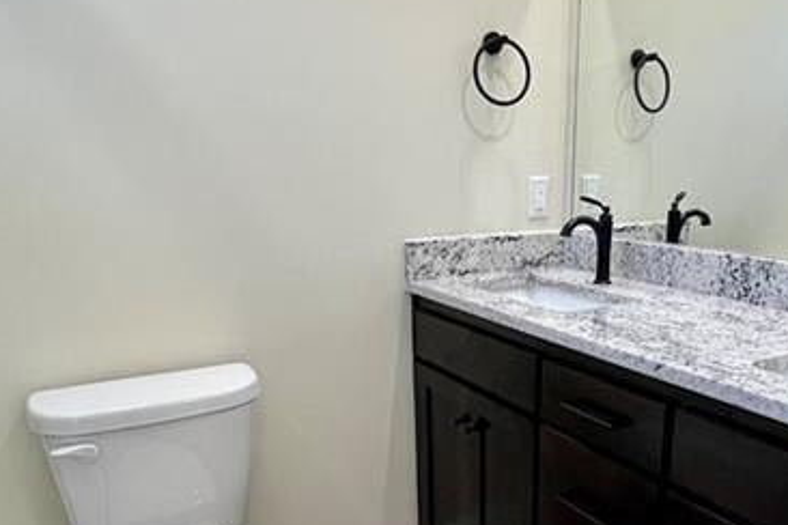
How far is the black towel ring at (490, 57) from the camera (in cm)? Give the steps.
Opposite edges: (501, 32), (501, 109)
Physical size: about 20.8 cm
Size in pixels = 109 - 32 = 77 px
Focal length: about 690 px
Depth = focal length * physical size / size in pixels = 690 * 20.8 / 77 = 186.4 cm
